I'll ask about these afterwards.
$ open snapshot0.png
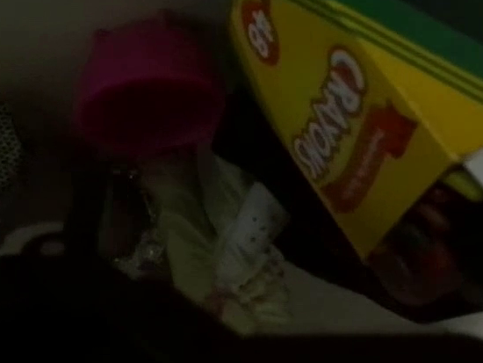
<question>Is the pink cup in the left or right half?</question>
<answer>left</answer>
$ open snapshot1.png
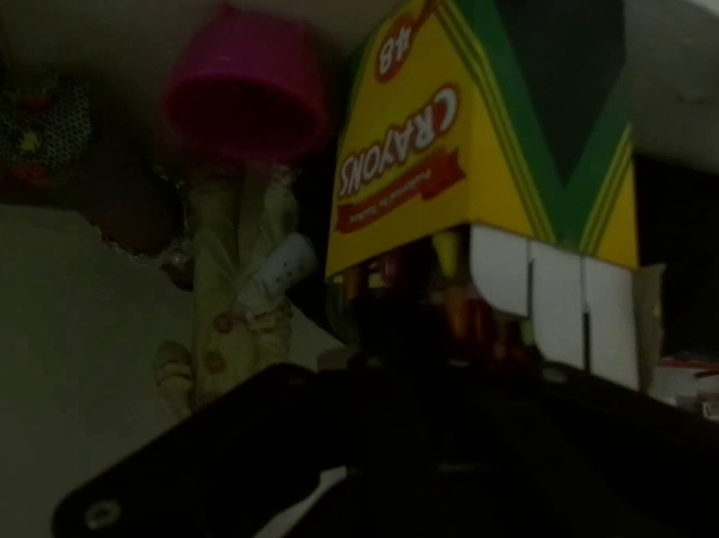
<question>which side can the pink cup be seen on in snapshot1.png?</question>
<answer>left</answer>
